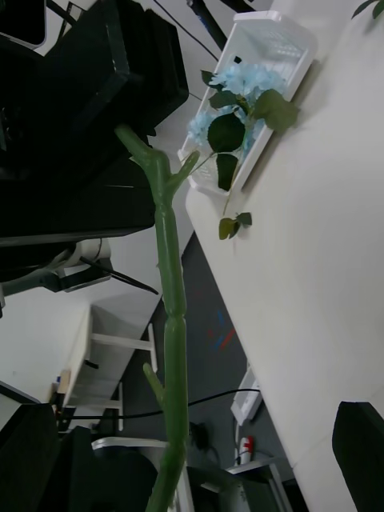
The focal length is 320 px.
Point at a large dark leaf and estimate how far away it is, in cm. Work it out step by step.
Position in the image: (230, 132)
Endpoints: (226, 114), (226, 151)
Apparent size = 151 - 114 = 37 px
Real size: about 8.1 cm
Distance from the camera = focal length * real size / apparent size = 320 * 8.1 / 37 = 70.1 cm
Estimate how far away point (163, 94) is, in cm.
7.7
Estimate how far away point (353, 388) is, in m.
0.39
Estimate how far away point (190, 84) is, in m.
2.20
